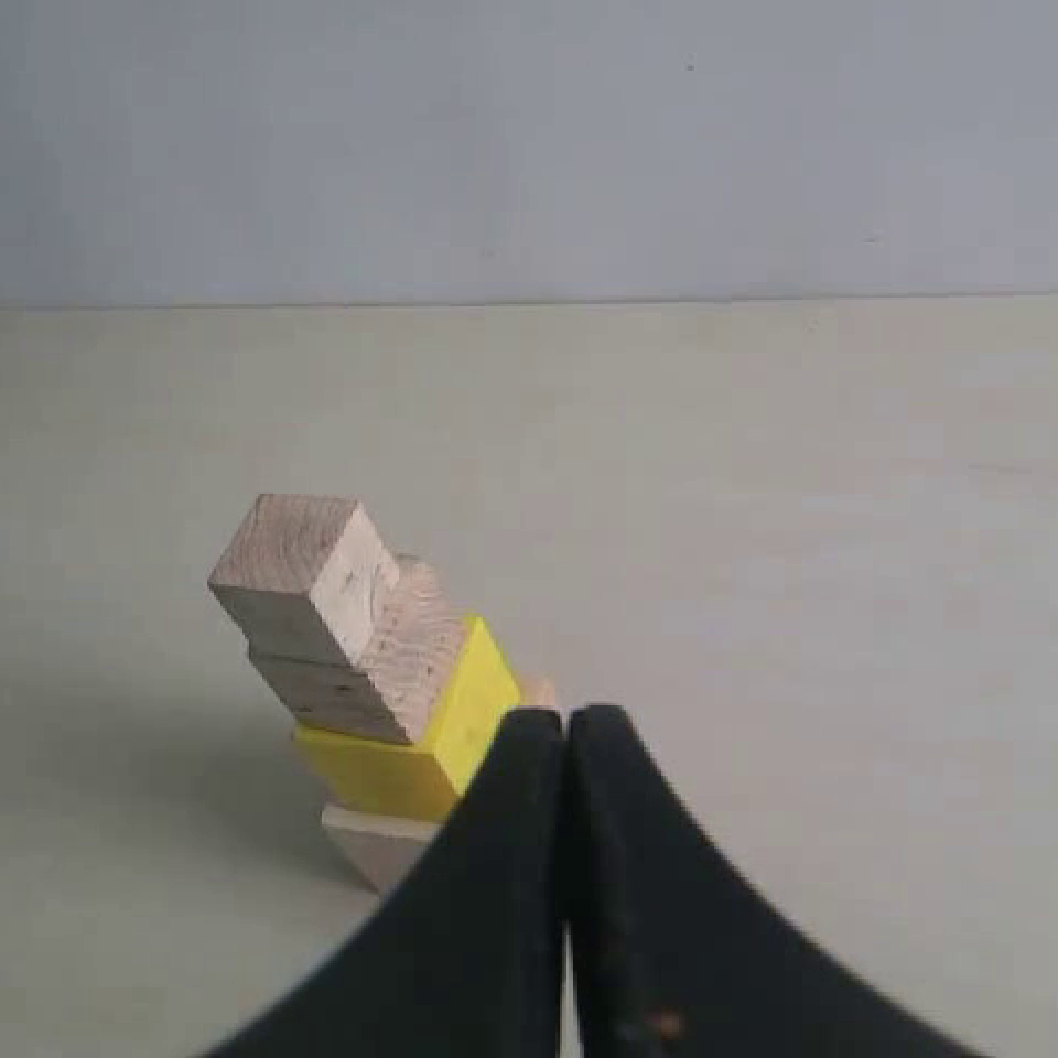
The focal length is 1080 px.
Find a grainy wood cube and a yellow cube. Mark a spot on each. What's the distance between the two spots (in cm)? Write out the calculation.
Grainy wood cube: pixel (303, 578), depth ≈ 32.9 cm
Yellow cube: pixel (415, 781), depth ≈ 40.3 cm
Offset in the image plane ≈ 8.5 cm
Depth offset = 40.3 - 32.9 = 7.4 cm
Distance = √(offset in the image plane² + depth offset²) = √(8.5² + 7.4²) = 11.3 cm
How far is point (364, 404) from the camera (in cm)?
74.0
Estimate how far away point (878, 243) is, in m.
0.657
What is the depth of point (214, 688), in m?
0.607
